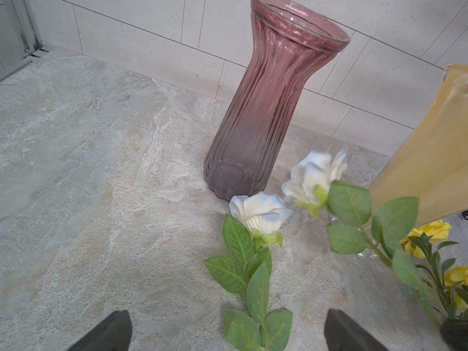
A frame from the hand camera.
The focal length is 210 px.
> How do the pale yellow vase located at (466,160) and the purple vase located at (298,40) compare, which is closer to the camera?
purple vase
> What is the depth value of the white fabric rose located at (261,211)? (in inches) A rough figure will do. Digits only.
10
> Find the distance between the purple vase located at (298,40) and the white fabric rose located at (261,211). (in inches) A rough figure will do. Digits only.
6
